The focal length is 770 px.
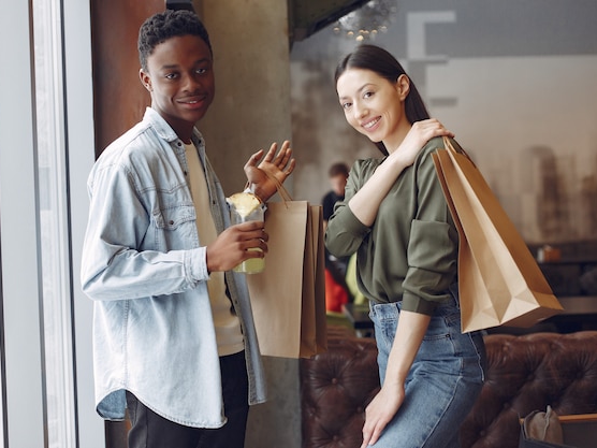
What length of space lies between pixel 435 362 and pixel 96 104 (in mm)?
1440

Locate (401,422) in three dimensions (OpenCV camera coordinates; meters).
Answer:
(0.21, 0.41, 1.60)

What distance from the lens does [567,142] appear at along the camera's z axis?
6.89 metres

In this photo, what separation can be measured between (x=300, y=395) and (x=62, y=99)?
1496 millimetres

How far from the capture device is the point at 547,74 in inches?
270

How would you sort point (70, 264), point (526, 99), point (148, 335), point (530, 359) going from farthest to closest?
point (526, 99) > point (530, 359) > point (70, 264) > point (148, 335)

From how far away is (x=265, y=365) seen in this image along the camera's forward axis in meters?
3.12

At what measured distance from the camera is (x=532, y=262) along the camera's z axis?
1.56 meters

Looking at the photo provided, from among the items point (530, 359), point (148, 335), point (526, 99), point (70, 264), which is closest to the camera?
point (148, 335)

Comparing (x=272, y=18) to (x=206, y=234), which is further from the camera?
(x=272, y=18)

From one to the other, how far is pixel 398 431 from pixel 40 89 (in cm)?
134

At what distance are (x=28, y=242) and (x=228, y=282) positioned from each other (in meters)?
0.49

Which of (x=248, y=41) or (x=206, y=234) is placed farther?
(x=248, y=41)

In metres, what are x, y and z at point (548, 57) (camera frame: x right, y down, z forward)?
(2.20, -1.47, 6.80)

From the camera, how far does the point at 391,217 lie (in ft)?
5.34

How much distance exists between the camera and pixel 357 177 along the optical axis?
182cm

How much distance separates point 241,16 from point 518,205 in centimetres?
445

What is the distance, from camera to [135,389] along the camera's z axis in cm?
159

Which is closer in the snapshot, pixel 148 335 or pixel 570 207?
pixel 148 335

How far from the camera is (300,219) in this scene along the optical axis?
6.00 ft

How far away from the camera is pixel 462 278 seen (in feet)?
5.11

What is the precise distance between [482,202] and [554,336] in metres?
1.69

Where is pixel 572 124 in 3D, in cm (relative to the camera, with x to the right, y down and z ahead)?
(245, -89, 688)
